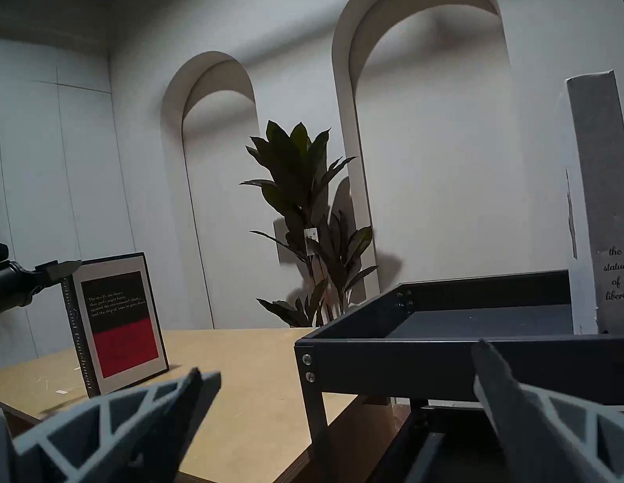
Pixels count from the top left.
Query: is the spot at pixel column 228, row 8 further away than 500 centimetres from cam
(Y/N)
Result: N.
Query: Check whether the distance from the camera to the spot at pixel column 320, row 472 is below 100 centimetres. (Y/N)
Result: Y.
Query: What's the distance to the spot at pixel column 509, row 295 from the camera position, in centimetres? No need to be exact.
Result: 61
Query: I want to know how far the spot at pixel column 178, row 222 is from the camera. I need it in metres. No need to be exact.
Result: 2.57
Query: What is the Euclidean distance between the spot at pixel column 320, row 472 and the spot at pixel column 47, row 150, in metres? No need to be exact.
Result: 2.61
